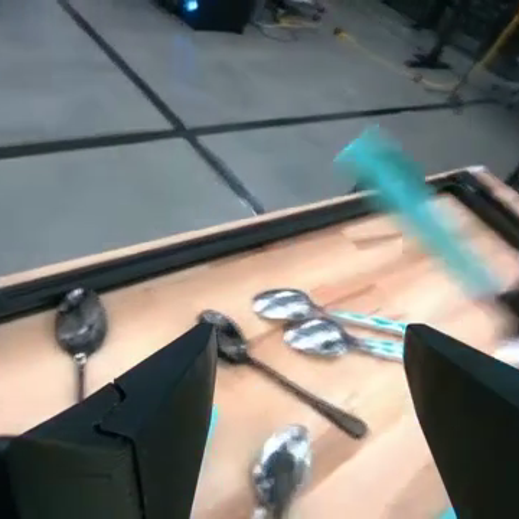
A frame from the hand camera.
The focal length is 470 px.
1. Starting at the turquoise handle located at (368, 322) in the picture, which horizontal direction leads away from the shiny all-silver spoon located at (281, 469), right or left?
Right
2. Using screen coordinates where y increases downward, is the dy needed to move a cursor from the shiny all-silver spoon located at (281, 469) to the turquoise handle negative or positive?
Negative
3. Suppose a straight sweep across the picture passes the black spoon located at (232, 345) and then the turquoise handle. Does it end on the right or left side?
Right
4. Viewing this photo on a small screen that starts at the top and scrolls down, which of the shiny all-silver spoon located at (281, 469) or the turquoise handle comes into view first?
The turquoise handle
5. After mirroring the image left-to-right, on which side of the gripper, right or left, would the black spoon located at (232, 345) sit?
Right
